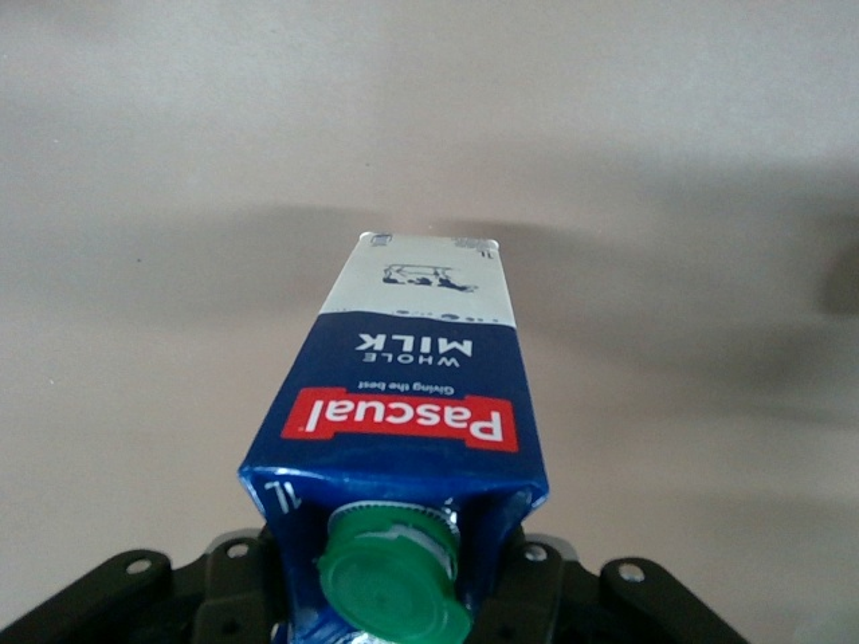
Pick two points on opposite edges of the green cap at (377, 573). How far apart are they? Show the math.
True span ≈ 2.9 cm
Edges: (321, 573), (455, 573)
Span in pixels = 455 − 321 = 134 px
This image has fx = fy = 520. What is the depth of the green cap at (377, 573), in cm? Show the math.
Depth = focal length × true span ÷ span in pixels = 520 × 2.9 ÷ 134 = 11.3 cm
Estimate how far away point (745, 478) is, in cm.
51.4
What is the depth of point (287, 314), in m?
0.45
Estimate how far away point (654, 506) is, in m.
0.53
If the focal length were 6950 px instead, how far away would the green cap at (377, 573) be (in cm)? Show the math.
Depth = focal length × true span ÷ span in pixels = 6950 × 2.9 ÷ 134 = 150.4 cm
